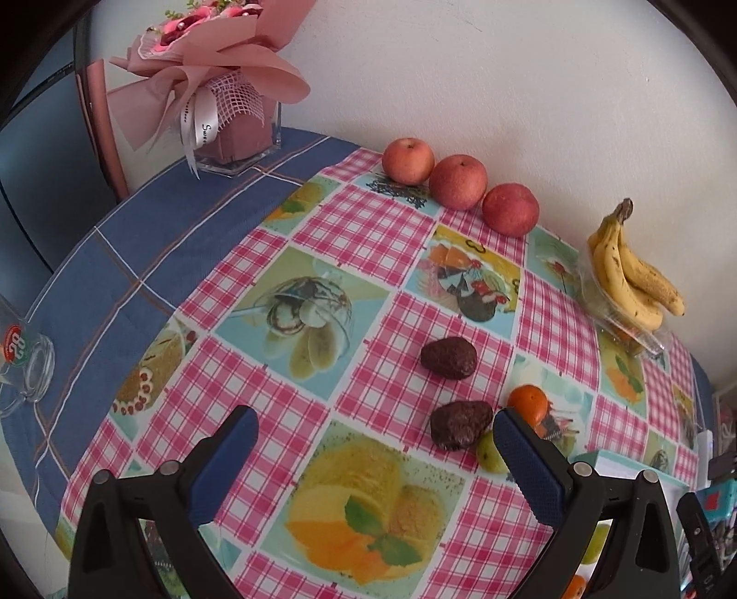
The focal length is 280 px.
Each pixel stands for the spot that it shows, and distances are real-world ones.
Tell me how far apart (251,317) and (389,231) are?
0.525ft

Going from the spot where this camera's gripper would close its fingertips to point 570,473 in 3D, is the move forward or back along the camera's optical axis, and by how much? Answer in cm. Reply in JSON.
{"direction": "back", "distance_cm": 7.1}

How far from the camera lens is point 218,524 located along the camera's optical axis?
0.135 m

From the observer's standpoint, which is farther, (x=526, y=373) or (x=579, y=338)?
(x=579, y=338)

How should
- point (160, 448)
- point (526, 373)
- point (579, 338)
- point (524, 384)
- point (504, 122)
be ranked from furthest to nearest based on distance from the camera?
1. point (504, 122)
2. point (579, 338)
3. point (526, 373)
4. point (524, 384)
5. point (160, 448)

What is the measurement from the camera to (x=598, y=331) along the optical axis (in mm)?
270

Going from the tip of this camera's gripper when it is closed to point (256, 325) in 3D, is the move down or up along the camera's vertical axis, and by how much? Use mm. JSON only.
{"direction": "up", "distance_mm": 34}

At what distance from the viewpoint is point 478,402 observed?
18.8 cm

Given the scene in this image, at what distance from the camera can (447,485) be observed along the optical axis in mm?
174

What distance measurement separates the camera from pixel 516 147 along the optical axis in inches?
11.58

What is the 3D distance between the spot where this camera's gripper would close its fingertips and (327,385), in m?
0.077

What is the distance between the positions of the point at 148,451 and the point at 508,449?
23.2 cm

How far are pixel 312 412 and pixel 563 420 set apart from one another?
221 millimetres

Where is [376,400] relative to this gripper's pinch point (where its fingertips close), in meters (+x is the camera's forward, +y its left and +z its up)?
(0.069, -0.002, -0.020)

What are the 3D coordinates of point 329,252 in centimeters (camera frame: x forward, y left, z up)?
(26.0, 4.1, 6.8)

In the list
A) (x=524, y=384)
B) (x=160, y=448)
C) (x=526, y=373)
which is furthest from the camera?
(x=526, y=373)

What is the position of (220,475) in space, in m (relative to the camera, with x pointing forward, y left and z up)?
(0.070, 0.047, -0.047)

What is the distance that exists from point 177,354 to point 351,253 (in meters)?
0.181

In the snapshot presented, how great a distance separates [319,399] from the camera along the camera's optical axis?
194 millimetres

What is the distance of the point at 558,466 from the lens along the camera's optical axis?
6.3 cm

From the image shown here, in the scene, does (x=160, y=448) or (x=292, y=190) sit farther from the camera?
(x=292, y=190)

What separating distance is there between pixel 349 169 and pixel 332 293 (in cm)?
21.4

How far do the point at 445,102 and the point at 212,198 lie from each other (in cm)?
33.3

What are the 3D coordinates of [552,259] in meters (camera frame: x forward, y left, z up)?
(0.323, -0.243, 0.089)

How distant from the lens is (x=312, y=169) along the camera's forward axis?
33.7 cm

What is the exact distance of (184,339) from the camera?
19.7cm

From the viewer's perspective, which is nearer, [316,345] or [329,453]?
[329,453]
